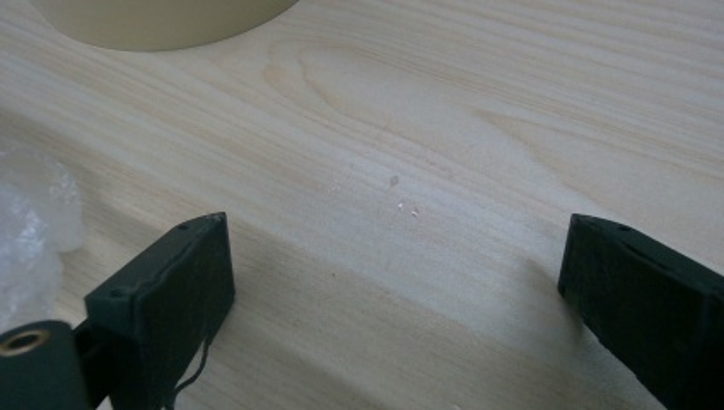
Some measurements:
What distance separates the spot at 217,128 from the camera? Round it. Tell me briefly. The spot at 217,128 appears at a camera distance of 5 inches.
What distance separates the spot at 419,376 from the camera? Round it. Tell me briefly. The spot at 419,376 appears at a camera distance of 3 inches.
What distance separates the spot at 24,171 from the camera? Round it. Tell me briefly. The spot at 24,171 appears at a camera distance of 5 inches.
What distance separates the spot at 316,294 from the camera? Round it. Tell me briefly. The spot at 316,294 appears at a camera distance of 4 inches.
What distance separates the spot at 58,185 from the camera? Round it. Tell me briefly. The spot at 58,185 appears at a camera distance of 4 inches.
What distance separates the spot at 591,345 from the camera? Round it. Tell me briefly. The spot at 591,345 appears at a camera distance of 4 inches.
